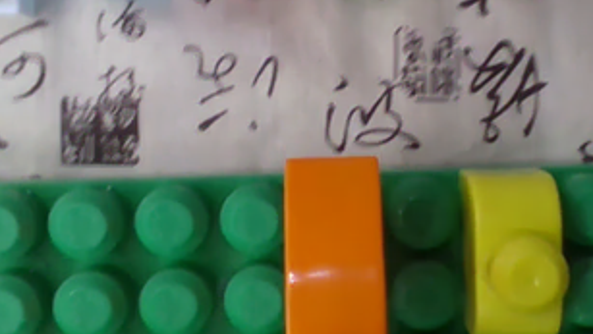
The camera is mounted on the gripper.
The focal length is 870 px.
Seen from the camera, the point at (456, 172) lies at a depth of 34.3 cm.
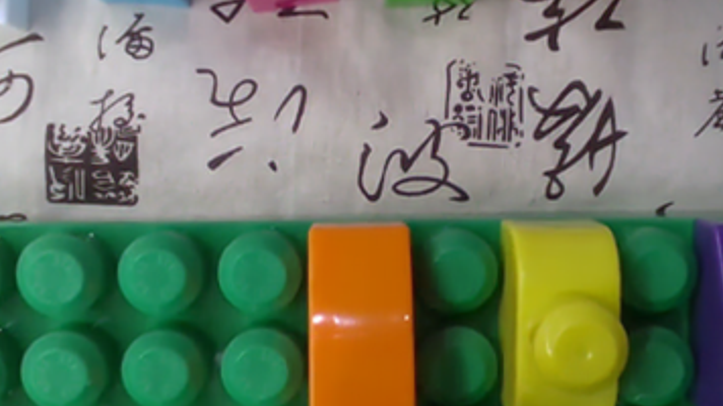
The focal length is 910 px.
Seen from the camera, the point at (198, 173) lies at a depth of 32.6 cm.
